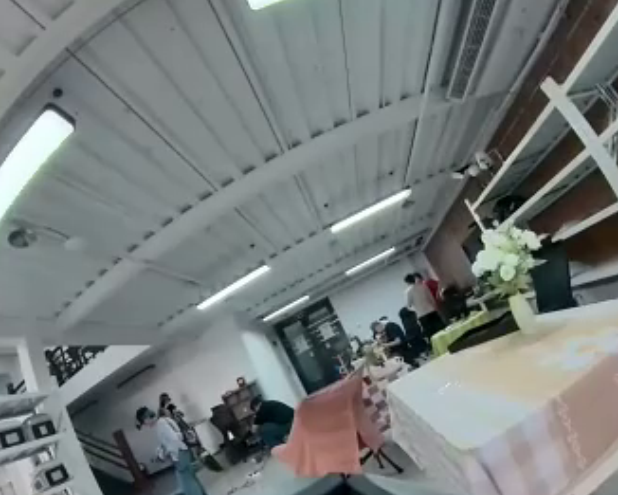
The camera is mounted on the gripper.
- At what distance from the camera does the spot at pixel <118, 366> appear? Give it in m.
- Roughly 4.650 m from the viewpoint.
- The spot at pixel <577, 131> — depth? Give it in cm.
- 151.8 cm, roughly.
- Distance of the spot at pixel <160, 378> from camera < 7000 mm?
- Yep
